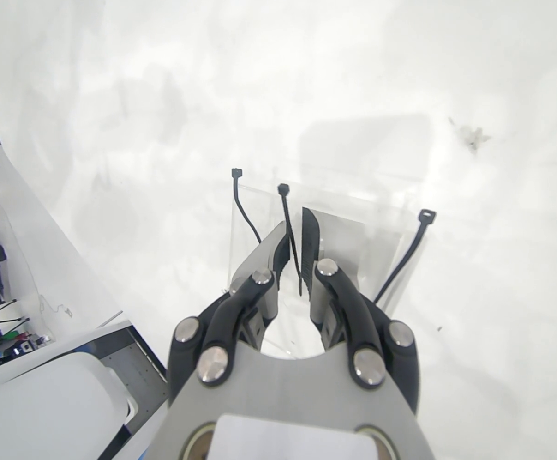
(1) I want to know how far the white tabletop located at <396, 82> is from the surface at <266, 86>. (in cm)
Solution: Looks like 7.3 centimetres.
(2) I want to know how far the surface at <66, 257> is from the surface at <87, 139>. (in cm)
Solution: Looks like 292.6 centimetres.
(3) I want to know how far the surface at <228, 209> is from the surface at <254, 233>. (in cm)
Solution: Looks like 2.9 centimetres.
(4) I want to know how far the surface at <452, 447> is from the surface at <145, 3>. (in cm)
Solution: Looks like 37.2 centimetres.
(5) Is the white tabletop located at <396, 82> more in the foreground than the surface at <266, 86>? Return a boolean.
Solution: true
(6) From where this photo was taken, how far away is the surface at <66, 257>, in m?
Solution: It's 2.347 metres away.
